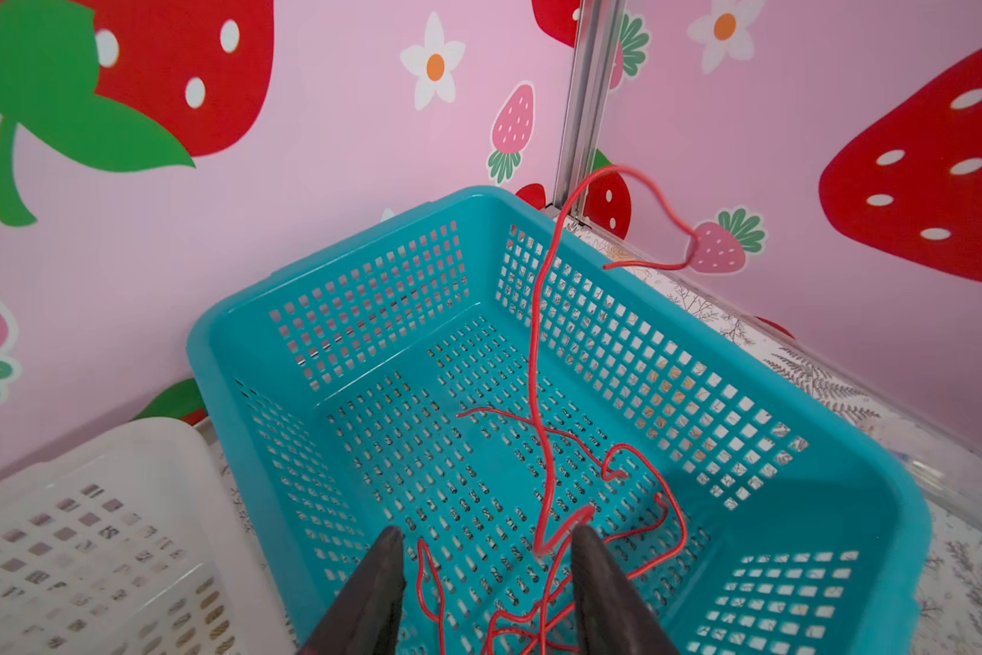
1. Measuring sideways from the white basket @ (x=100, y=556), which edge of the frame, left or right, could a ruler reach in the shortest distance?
left
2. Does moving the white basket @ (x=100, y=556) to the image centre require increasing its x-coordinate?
yes
